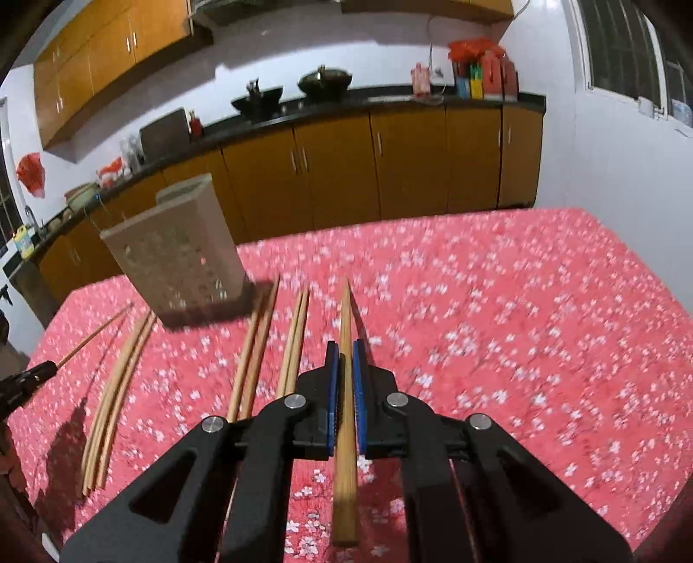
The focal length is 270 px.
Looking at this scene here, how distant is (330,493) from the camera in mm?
131

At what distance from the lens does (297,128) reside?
1114 millimetres

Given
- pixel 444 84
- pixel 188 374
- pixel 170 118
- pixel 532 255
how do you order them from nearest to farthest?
pixel 188 374 → pixel 532 255 → pixel 170 118 → pixel 444 84

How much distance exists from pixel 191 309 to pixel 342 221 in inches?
49.80

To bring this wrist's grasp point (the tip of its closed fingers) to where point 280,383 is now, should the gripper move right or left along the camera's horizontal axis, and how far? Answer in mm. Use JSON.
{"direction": "left", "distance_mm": 54}

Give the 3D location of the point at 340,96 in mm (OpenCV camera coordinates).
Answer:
(-33, -1040, 1245)

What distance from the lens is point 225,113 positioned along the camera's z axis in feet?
4.657

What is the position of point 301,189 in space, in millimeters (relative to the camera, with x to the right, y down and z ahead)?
(-231, -472, 1315)

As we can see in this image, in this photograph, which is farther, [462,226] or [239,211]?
[239,211]

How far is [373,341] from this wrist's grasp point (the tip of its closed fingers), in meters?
0.101

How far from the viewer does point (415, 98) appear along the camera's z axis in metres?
1.072

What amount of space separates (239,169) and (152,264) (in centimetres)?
116.9

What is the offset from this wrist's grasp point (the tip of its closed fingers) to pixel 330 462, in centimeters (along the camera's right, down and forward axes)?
(-1.2, 8.5, 2.1)

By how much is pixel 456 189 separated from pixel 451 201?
85mm

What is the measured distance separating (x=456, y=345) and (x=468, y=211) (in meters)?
1.541

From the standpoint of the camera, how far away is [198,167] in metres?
1.138

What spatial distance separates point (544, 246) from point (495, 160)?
1.344 m

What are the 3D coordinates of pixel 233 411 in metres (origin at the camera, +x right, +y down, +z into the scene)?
(-0.090, 0.104, 0.182)

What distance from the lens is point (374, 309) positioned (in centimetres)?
25.6

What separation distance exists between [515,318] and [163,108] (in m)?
2.219

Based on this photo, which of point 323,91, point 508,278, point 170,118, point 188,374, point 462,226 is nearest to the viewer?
point 188,374

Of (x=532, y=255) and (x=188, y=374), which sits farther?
(x=532, y=255)

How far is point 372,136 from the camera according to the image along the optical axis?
1179 millimetres

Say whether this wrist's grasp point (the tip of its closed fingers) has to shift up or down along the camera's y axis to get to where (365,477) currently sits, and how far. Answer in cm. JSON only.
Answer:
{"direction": "down", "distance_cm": 9.0}

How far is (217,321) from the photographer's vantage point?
273mm

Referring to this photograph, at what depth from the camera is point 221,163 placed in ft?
3.790

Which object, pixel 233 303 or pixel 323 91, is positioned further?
pixel 323 91
